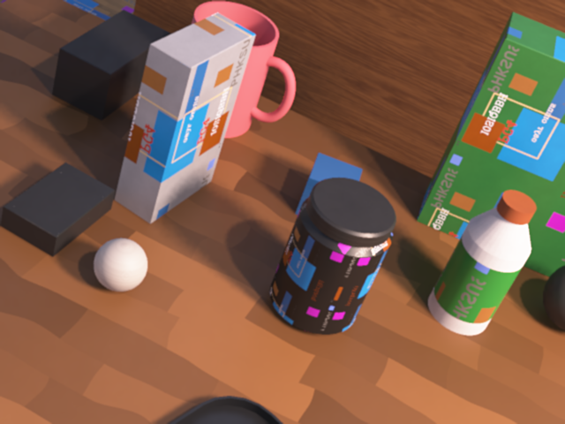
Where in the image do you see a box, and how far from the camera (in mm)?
(105, 64), 936 mm

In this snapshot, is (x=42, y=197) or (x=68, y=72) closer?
(x=42, y=197)

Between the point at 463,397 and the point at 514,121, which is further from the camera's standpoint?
the point at 514,121

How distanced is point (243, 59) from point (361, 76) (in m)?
0.563

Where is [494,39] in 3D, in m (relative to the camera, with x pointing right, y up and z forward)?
(0.280, 0.228, 1.281)

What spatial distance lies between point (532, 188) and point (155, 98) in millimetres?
372

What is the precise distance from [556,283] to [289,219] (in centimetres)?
25.4

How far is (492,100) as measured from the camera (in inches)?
34.92

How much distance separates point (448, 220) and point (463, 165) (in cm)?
6.6

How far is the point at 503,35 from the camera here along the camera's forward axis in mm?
885

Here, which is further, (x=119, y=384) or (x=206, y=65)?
(x=206, y=65)

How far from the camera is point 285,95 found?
972mm

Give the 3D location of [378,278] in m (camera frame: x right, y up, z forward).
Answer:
(0.088, -0.062, 0.896)

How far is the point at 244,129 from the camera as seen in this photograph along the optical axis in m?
1.009

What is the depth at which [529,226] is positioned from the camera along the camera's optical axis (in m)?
0.948

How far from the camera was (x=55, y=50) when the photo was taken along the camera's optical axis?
1032mm

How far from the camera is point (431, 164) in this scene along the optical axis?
4.631ft

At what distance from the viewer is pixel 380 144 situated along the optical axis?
1.426m
